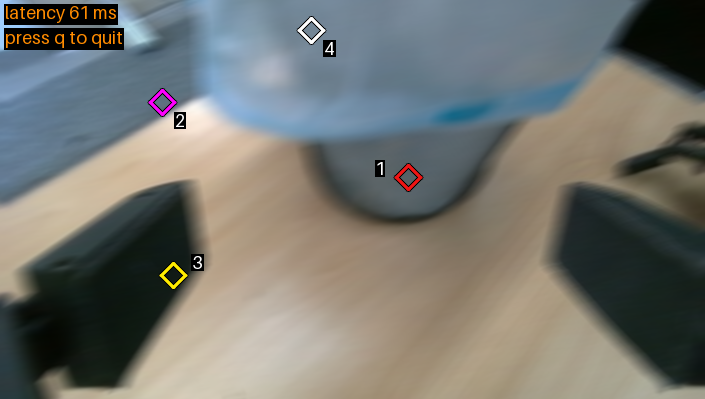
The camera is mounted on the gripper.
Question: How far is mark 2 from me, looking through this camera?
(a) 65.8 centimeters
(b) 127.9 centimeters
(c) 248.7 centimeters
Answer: b

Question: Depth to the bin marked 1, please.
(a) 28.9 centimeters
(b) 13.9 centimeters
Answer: a

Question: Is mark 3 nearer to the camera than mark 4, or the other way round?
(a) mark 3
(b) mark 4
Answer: a

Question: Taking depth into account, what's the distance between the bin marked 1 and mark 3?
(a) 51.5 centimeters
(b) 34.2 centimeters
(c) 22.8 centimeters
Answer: c

